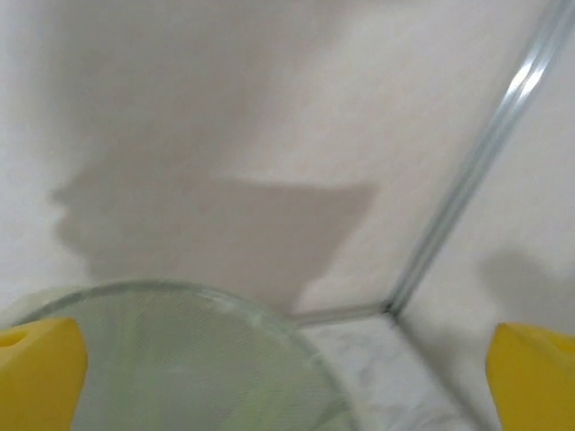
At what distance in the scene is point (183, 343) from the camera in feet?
1.35

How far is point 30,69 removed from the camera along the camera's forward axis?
41.2 centimetres

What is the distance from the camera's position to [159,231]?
59.3 cm

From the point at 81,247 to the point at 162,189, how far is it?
126mm

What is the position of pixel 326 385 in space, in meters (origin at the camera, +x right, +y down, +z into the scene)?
(0.030, 0.133, 0.356)

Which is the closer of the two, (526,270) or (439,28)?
(439,28)

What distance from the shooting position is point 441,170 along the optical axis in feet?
2.58

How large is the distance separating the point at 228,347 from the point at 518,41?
24.39 inches

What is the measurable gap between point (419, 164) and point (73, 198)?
0.53 meters

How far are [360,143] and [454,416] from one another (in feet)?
1.57

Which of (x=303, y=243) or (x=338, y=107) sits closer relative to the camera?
(x=338, y=107)

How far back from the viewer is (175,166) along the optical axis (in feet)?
1.78

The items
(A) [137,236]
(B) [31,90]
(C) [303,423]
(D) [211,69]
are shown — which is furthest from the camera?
(A) [137,236]

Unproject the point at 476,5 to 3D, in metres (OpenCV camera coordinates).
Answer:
(0.254, -0.282, 0.595)

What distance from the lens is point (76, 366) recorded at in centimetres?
9.4

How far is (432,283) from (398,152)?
0.32m

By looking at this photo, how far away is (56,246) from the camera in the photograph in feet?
1.77

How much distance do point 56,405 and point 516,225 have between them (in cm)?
78.5

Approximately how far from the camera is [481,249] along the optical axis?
2.640 ft

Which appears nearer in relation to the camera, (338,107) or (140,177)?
(140,177)

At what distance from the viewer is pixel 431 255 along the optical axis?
2.917 ft

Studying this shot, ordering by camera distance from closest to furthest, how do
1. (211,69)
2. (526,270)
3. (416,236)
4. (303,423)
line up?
(303,423)
(211,69)
(526,270)
(416,236)

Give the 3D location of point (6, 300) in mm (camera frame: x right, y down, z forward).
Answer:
(-351, 106, 556)
